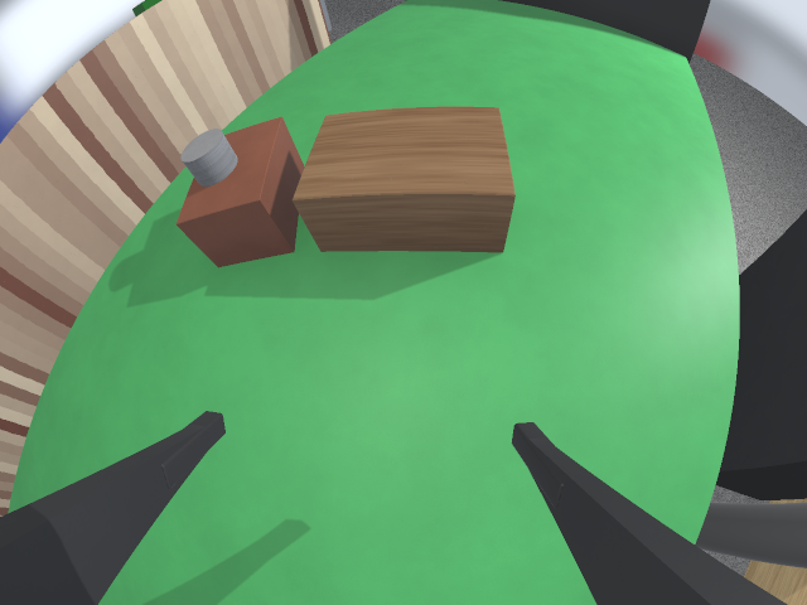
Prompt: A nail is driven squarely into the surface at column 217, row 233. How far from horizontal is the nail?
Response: Roughly 0°.

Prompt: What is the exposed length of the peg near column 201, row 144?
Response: Roughly 2.7 centimeters.

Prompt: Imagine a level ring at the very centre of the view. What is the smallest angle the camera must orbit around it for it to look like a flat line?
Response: Roughly 64°.

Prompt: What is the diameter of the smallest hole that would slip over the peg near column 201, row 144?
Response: Roughly 3.7 centimeters.

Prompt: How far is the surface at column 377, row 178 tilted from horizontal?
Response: Roughly 0°.

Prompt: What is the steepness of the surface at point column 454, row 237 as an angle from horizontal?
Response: Roughly 90°.

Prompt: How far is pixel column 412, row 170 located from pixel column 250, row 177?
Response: Roughly 11.5 centimeters.

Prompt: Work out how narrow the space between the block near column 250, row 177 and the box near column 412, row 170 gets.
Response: Roughly 2.3 centimeters.

